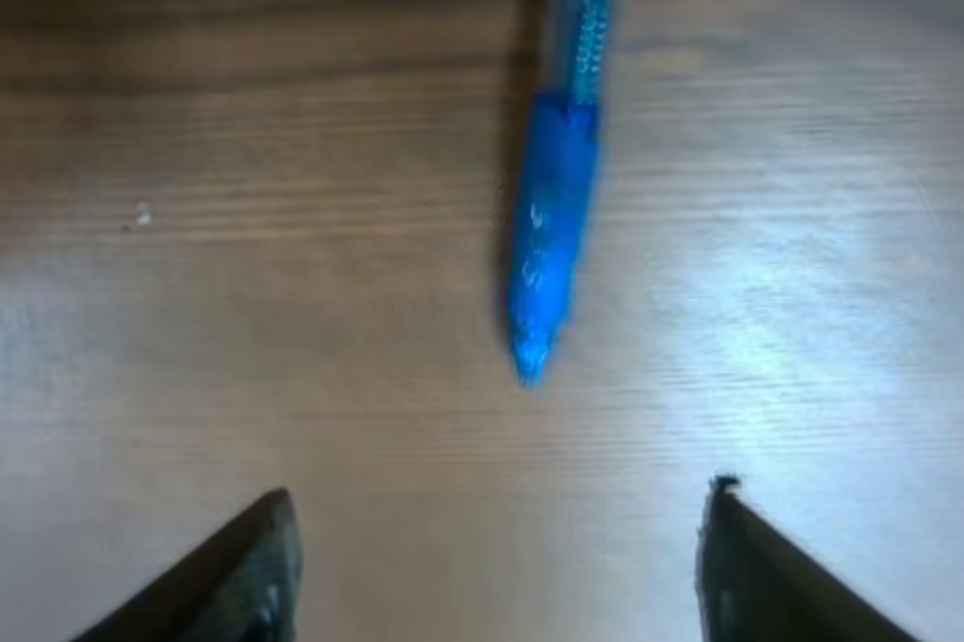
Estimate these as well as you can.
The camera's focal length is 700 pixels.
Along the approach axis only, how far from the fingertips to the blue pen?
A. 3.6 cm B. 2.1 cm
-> A
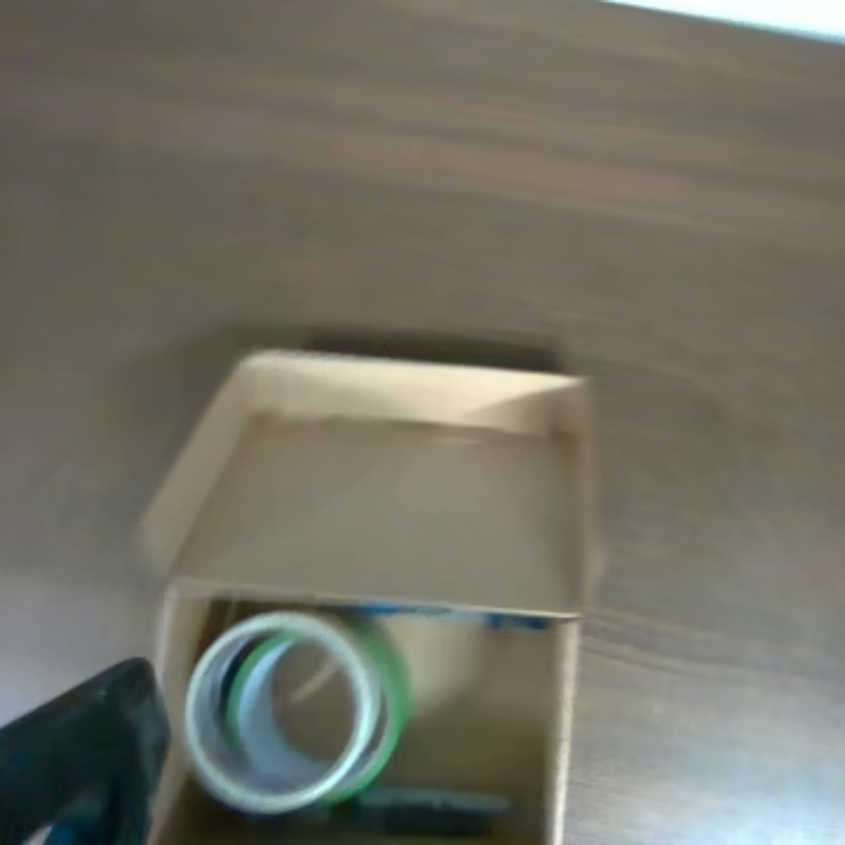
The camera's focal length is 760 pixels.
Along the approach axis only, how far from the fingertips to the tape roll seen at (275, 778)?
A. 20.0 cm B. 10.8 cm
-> A
